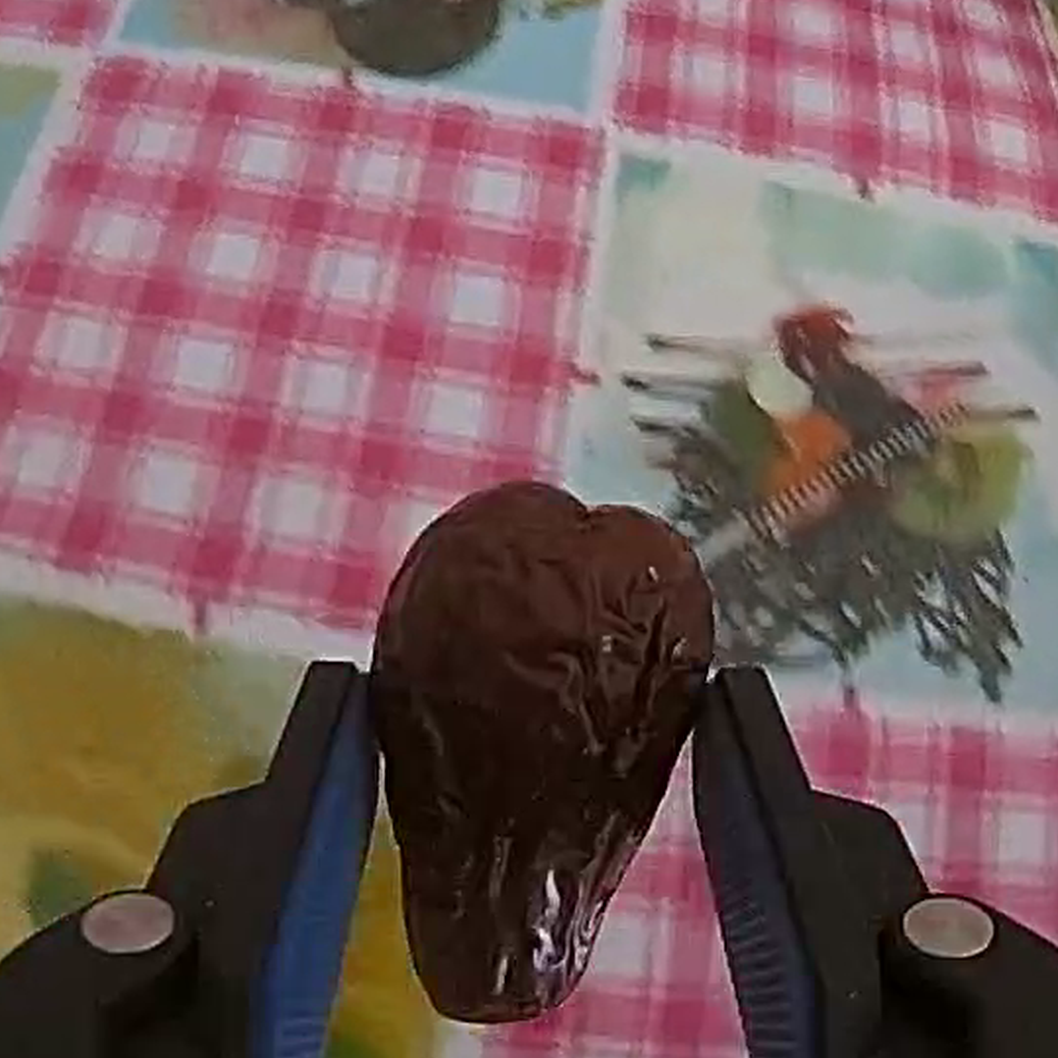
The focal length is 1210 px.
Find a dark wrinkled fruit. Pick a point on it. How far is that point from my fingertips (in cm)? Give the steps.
Where the fingertips would meet: at (518, 690), depth ≈ 13.1 cm
Dark wrinkled fruit: at (538, 658), depth ≈ 10.7 cm
Forward = object depth - fingertip depth = 10.7 - 13.1 = -2.4 cm
Right of the fingertips ≈ 0.2 cm
Down from the fingertips ≈ -0.9 cm
Total distance = √(forward² + right² + down²) = √((-2.4)² + 0.2² + (-0.9)²) = 2.6 cm
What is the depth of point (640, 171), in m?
0.268
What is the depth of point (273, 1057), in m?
0.070
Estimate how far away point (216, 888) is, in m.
0.083
